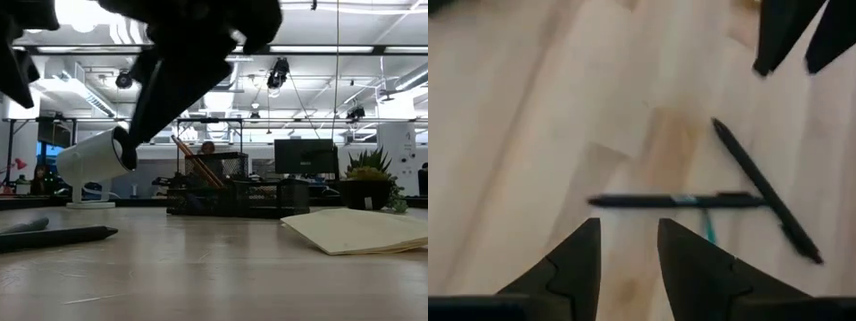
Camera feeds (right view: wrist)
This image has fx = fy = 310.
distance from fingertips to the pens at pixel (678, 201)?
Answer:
approx. 15.1 cm
